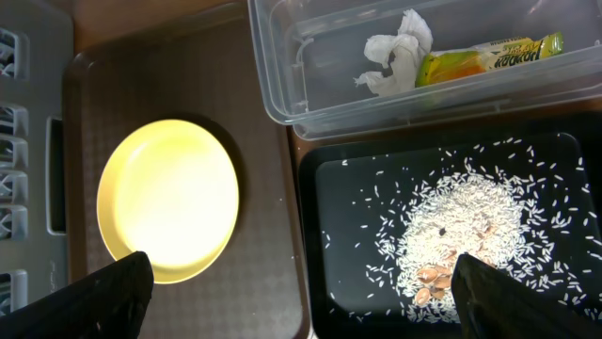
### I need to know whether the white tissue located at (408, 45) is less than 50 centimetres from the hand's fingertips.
yes

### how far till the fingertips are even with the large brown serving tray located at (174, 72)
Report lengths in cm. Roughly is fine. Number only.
33

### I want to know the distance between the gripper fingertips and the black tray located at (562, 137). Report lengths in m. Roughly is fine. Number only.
0.31

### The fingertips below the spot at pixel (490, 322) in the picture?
no

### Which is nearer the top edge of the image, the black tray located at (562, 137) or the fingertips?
the black tray located at (562, 137)

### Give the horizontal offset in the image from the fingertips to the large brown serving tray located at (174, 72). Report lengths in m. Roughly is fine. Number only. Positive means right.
-0.16

